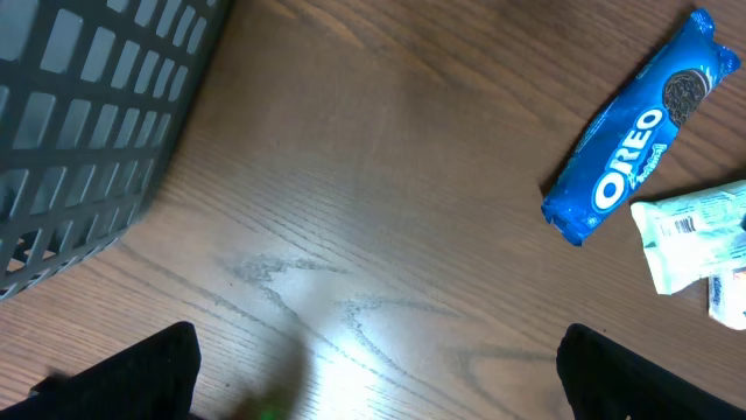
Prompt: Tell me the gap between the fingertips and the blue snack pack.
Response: The separation between the fingertips and the blue snack pack measures 11.5 inches.

